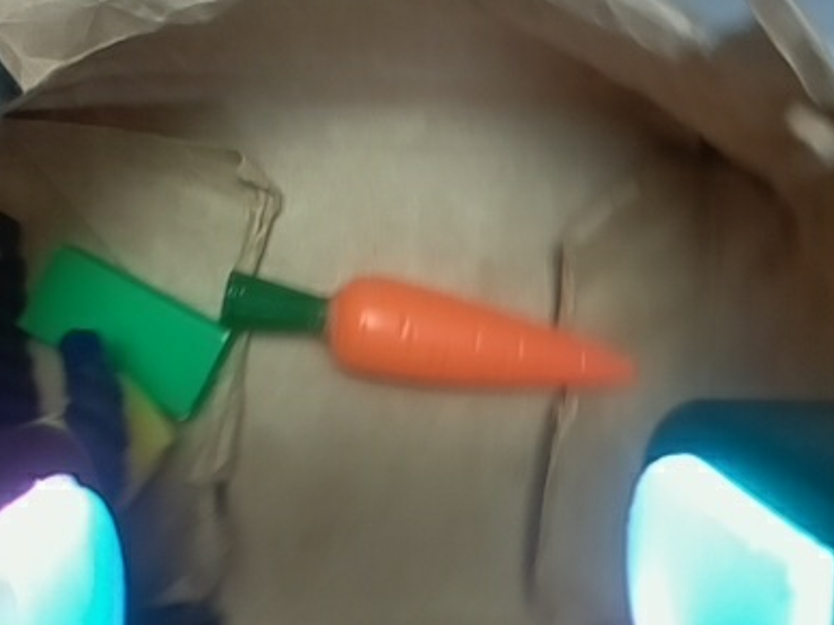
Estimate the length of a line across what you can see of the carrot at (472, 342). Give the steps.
True size ≈ 12.4 cm
Endpoints: (227, 302), (632, 369)
Apparent size = √((632 - 227)² + (369 - 302)²) = 411 px
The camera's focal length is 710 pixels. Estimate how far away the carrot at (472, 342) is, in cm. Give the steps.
Depth = focal length × true size / apparent size = 710 × 12.4 / 411 = 21.4 cm
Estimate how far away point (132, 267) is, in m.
0.22
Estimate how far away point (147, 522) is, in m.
0.20
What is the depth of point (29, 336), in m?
0.21
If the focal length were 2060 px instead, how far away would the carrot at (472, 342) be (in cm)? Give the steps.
Depth = focal length × true size / apparent size = 2060 × 12.4 / 411 = 62.2 cm
